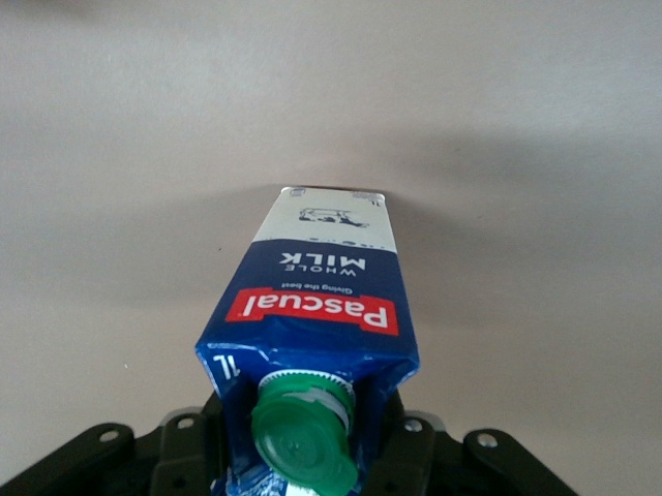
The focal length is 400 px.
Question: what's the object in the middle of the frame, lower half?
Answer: a carton of whole milk

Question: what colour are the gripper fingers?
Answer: The gripper fingers are black.

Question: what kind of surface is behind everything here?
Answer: plain greyish-beige surface

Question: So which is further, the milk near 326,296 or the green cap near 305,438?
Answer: the milk

